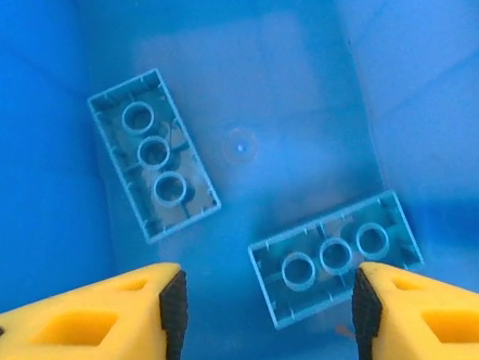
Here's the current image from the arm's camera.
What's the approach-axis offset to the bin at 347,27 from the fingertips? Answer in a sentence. Along where the gripper points, the separation between its tips and the bin at 347,27 is 0.136 m.
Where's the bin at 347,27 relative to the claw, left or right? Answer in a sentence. The bin at 347,27 lies to the gripper's right.
